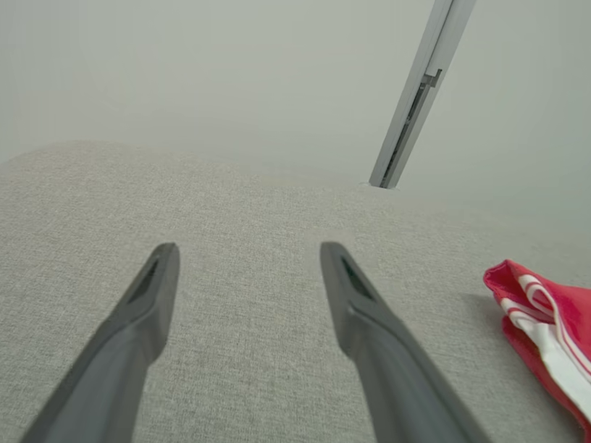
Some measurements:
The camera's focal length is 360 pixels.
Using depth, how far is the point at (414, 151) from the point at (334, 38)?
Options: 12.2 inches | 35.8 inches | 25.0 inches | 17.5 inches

12.2 inches

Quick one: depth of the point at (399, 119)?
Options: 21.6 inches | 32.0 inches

32.0 inches

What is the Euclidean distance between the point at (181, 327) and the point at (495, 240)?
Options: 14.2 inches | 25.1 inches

14.2 inches

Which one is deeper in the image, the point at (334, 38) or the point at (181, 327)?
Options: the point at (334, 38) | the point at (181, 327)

the point at (334, 38)

